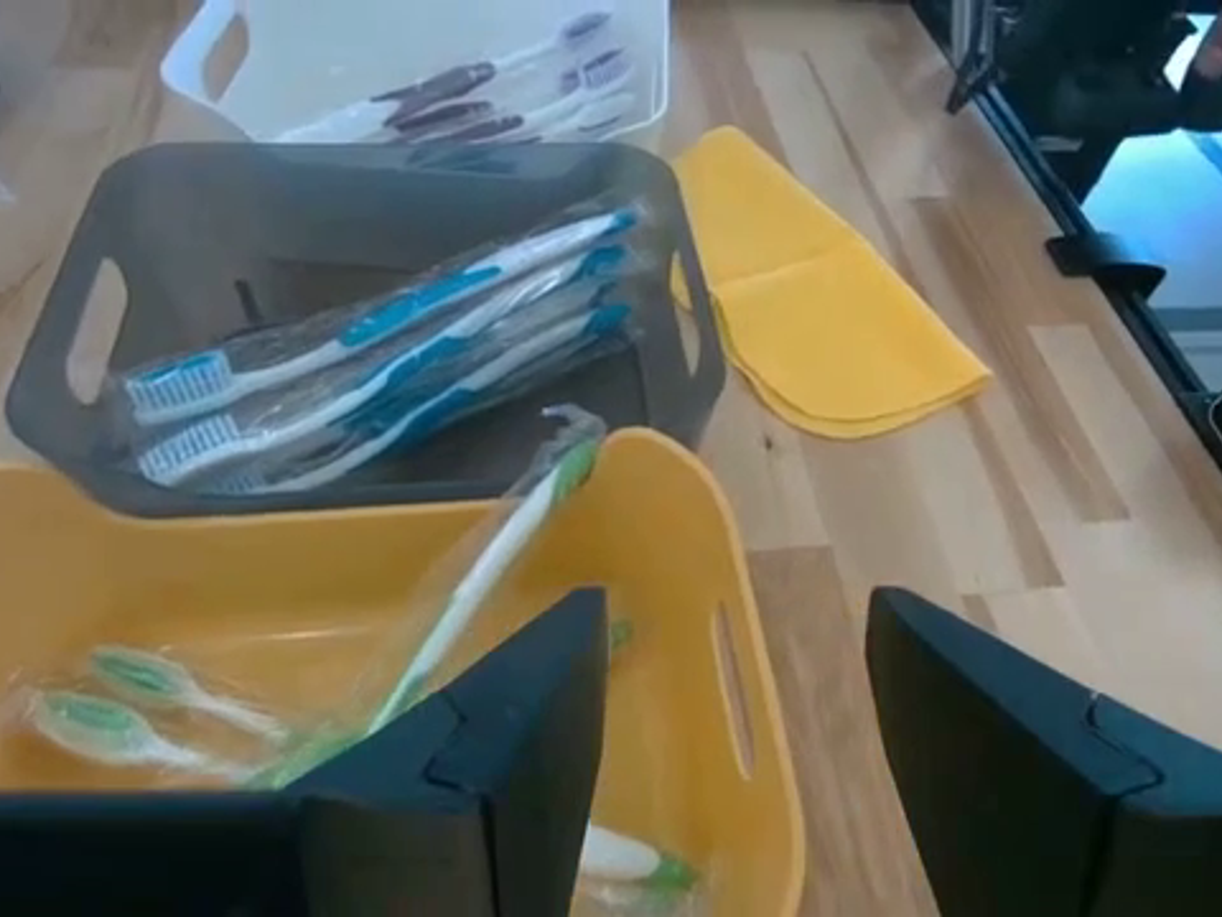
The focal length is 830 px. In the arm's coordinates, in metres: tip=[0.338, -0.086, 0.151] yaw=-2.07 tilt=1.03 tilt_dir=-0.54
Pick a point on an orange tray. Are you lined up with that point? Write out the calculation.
Orange tray: pixel (14, 576)
Spot straight below the gripper: (677, 870)
Error right in the picture ≈ -0.179 m
Error up in the picture ≈ 0.059 m
Picture right, in the arm's axes = (cos(yaw), sin(yaw)) = (cos(-2.07), sin(-2.07)) = (-0.479, -0.878)
Picture up, in the arm's axes = (-sin(yaw), cos(yaw)) = (0.878, -0.479)
Move = error right × picture right + error up × picture up = -0.179 × (-0.479, -0.878) + 0.059 × (0.878, -0.479) = (0.138, 0.129) m
New position = tip + move = (0.338, -0.086) + (0.138, 0.129) = (0.476, 0.043) m
Length of the move = √(0.138² + 0.129²) = 0.189 m
Lined up (within 0.02 m)? 0.189 ≥ 0.02, so no
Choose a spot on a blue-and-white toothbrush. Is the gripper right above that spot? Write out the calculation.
Blue-and-white toothbrush: pixel (602, 322)
Spot straight below the gripper: (677, 870)
Error right in the picture ≈ -0.032 m
Error up in the picture ≈ 0.201 m
Picture right, in the arm's axes = (cos(yaw), sin(yaw)) = (cos(-2.07), sin(-2.07)) = (-0.479, -0.878)
Picture up, in the arm's axes = (-sin(yaw), cos(yaw)) = (0.878, -0.479)
Move = error right × picture right + error up × picture up = -0.032 × (-0.479, -0.878) + 0.201 × (0.878, -0.479) = (0.192, -0.068) m
New position = tip + move = (0.338, -0.086) + (0.192, -0.068) = (0.530, -0.154) m
Length of the move = √(0.192² + (-0.068)²) = 0.204 m
Lined up (within 0.02 m)? 0.204 ≥ 0.02, so no
